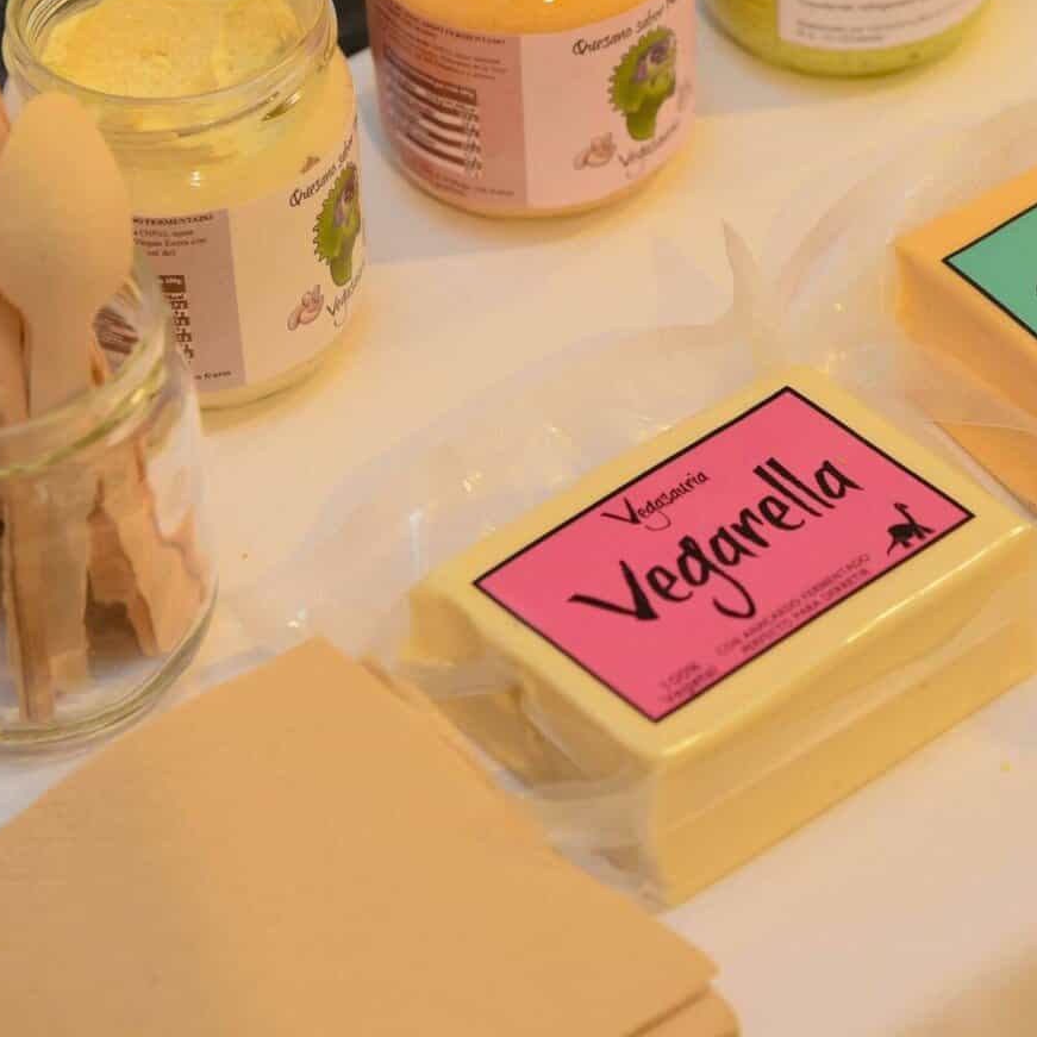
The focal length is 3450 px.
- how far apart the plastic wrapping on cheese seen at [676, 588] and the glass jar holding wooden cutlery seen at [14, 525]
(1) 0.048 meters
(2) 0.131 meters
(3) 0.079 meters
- (2) 0.131 meters
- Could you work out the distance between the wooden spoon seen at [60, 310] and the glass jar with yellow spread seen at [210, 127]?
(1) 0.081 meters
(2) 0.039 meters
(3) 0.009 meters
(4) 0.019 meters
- (1) 0.081 meters
